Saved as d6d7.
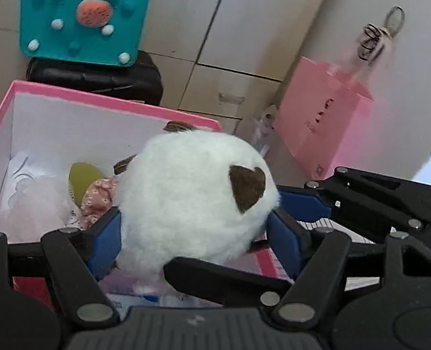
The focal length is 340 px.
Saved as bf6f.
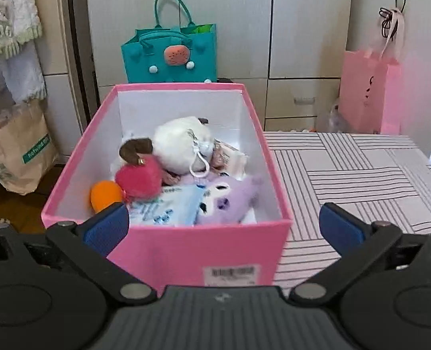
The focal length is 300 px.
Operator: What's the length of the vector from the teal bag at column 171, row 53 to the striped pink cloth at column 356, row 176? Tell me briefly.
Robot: Best guess: 666 mm.
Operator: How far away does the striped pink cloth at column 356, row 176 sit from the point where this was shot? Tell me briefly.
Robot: 441 mm.
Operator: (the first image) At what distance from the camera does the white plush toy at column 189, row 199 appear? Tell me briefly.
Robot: Close to 143 mm.
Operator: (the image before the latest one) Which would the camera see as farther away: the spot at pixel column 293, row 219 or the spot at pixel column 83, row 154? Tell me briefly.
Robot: I think the spot at pixel column 83, row 154.
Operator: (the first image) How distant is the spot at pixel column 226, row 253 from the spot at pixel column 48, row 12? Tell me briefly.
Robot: Close to 732 mm.
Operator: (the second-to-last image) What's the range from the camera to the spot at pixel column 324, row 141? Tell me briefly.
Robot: It's roughly 875 mm from the lens.
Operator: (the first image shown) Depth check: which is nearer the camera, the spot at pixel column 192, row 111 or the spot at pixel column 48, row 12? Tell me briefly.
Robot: I'd say the spot at pixel column 48, row 12.
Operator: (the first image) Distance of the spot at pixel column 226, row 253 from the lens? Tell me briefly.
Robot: About 148 mm.
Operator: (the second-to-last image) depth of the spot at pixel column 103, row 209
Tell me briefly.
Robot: It's roughly 287 mm from the lens.
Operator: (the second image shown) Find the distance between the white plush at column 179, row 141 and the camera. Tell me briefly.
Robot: Roughly 358 mm from the viewpoint.
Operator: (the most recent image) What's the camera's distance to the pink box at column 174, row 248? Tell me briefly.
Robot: Roughly 232 mm from the viewpoint.
